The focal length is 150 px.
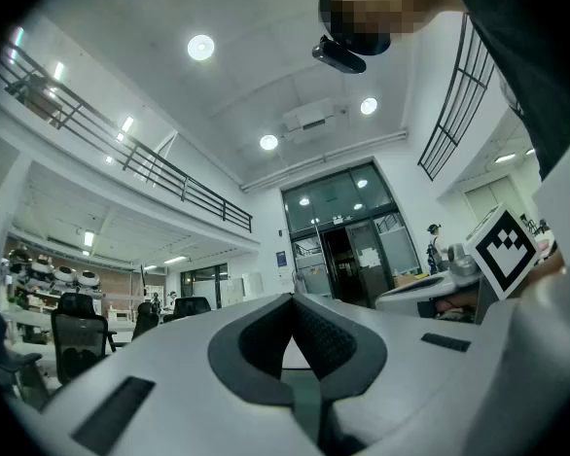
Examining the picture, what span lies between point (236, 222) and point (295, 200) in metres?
2.362

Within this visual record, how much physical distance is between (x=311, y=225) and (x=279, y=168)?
276.9 centimetres

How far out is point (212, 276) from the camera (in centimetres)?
616.8

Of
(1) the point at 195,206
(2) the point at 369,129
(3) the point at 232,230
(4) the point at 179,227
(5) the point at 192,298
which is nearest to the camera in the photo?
(5) the point at 192,298

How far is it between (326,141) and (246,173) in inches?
142.60

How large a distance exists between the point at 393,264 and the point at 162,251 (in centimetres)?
738.9

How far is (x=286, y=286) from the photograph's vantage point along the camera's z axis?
14.763 feet

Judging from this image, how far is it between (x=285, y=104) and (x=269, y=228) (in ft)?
14.164

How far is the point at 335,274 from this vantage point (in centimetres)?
437.2

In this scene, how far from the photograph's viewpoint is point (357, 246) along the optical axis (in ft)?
14.316

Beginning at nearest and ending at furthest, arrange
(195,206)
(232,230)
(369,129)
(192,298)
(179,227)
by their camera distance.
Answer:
(192,298) → (179,227) → (195,206) → (232,230) → (369,129)

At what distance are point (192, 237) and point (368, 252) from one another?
5.162 meters

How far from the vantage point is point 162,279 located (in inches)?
248.48

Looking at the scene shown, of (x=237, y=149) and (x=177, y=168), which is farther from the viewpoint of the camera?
(x=237, y=149)

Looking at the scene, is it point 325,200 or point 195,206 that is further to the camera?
point 325,200

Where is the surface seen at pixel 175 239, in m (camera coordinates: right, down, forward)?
(-3.139, 0.350, 3.705)

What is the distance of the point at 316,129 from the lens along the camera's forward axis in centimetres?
421.1

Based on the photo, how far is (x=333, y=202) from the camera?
511.4 centimetres

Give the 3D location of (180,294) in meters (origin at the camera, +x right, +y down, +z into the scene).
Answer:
(-5.259, 3.339, 6.238)

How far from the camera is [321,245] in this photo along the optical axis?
469.2 centimetres

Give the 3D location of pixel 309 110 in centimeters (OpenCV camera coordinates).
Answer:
(71.6, -353.6, 365.4)

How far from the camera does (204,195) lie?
11.603 ft
